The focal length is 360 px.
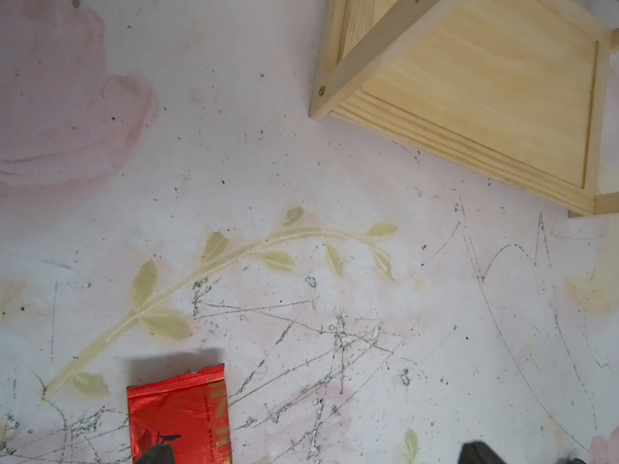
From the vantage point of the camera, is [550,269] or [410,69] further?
[550,269]

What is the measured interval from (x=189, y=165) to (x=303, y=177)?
7.6 centimetres

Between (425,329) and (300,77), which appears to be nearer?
(300,77)

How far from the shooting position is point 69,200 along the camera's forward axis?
0.674ft

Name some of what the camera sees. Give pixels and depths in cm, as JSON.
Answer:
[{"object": "red tea bag", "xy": [198, 425], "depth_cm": 20.8}]

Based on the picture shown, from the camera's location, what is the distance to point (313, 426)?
0.825 ft

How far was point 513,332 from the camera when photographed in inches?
13.21

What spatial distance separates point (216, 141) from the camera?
0.785ft

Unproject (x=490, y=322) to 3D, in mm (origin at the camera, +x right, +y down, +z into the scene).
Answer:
(166, 78, 325)

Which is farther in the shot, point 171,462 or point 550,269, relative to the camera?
point 550,269

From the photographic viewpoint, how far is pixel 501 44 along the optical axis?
319mm

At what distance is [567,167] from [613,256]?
0.143m

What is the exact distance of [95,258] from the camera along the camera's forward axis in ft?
0.683

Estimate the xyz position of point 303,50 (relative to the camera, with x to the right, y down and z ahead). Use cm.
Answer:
(-0.4, -11.9, 26.7)

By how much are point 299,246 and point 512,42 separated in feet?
0.835

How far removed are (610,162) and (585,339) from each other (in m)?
0.190

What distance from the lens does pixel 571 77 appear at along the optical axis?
35.3 centimetres

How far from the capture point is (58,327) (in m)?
0.199
